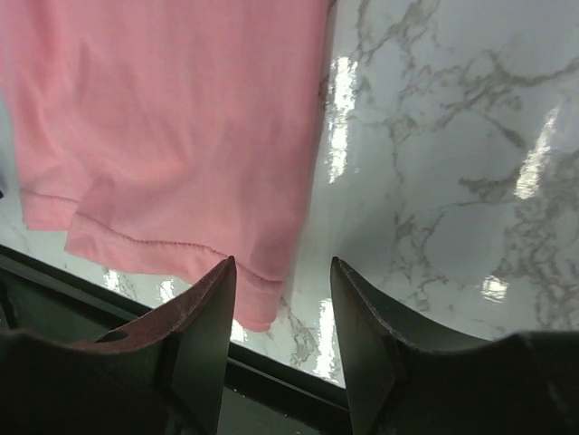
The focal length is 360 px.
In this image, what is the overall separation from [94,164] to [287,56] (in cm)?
13.0

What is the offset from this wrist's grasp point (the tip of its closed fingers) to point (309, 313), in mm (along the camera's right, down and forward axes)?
(12, 24, 20)

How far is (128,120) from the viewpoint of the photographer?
17.4 centimetres

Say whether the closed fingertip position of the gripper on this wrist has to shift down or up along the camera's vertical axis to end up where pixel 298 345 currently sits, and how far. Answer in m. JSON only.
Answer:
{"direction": "down", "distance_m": 0.044}

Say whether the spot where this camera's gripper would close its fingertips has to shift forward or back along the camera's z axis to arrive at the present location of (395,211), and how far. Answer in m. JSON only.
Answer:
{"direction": "back", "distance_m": 0.018}

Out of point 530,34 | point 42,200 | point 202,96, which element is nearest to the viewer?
point 530,34

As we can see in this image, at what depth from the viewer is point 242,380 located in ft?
0.705

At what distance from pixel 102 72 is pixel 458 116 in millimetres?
163

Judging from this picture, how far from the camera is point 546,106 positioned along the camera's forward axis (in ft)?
0.327

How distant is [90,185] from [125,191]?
2.9 cm

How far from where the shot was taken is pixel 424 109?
11.4 cm

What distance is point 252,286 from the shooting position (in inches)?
6.50

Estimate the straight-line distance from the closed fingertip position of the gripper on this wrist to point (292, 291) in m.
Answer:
0.025

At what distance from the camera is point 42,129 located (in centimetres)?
20.8

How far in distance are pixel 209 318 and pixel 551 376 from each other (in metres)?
0.082

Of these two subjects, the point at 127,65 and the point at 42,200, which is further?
the point at 42,200

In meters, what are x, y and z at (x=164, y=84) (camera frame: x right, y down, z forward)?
(-0.056, -0.060, 0.159)

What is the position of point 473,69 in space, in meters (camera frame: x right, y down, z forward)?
(0.055, -0.044, 0.105)

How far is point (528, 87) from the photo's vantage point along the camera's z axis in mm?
100

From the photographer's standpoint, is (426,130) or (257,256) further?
(257,256)

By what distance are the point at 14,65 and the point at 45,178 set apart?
0.217 feet

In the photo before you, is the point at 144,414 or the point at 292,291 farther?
the point at 292,291

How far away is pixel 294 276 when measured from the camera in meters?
0.165

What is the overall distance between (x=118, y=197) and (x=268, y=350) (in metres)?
0.117

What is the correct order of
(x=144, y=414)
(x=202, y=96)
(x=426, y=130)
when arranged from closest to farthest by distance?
(x=144, y=414) → (x=426, y=130) → (x=202, y=96)

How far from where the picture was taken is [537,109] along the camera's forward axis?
101 mm

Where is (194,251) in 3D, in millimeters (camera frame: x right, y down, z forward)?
(-47, 17, 179)
